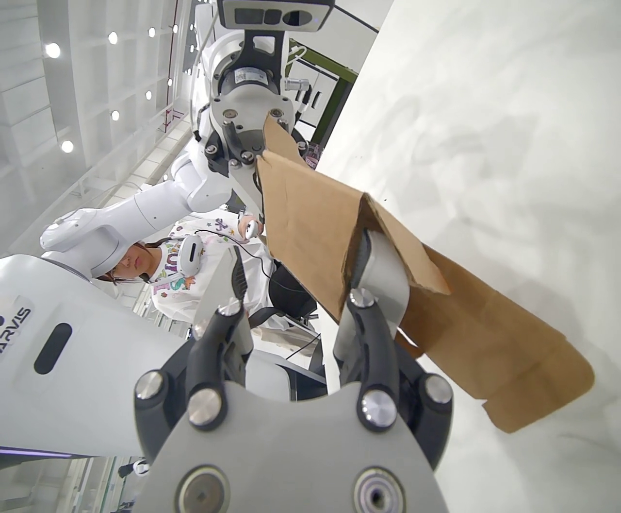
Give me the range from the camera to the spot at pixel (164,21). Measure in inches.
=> 191.6 inches.
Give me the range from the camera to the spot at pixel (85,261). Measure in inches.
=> 17.3 inches.
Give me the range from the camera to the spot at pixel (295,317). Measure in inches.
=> 34.5 inches.
